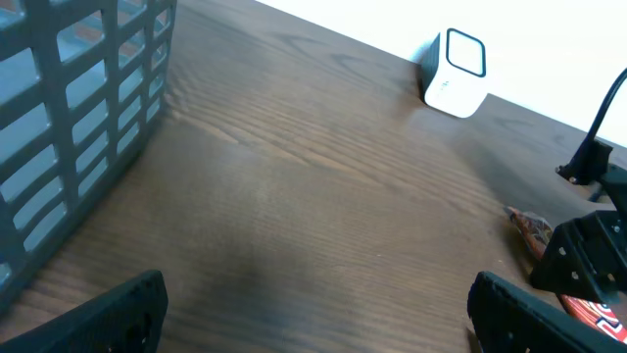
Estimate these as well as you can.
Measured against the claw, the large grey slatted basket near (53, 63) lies left.
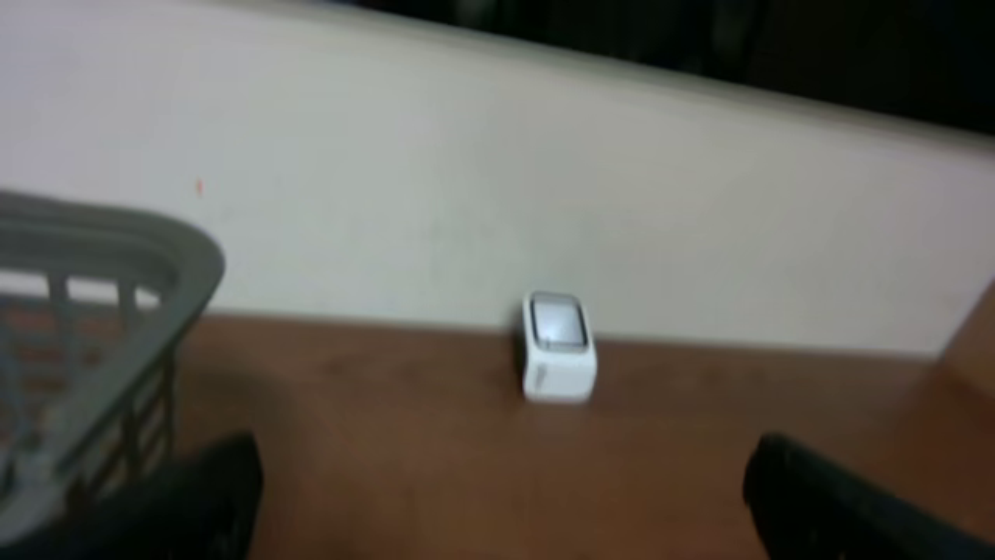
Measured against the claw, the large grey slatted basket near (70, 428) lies left.
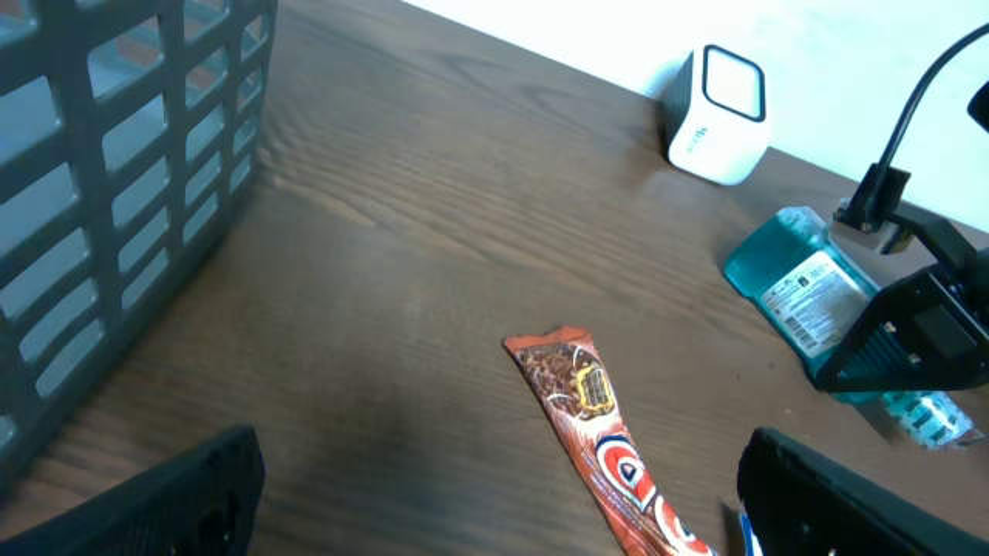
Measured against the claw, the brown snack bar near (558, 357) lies right.
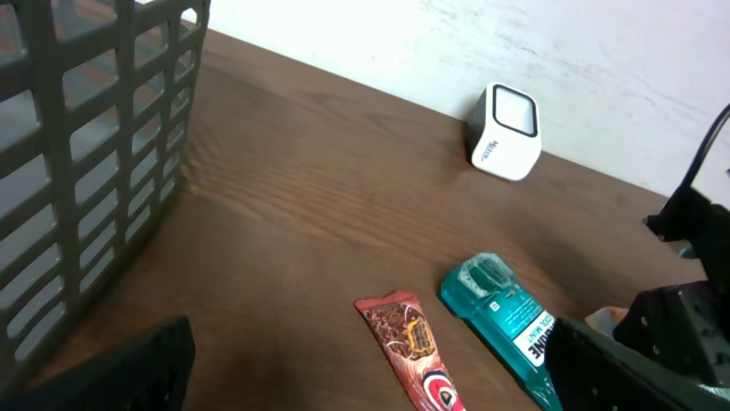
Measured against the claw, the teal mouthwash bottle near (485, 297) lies right.
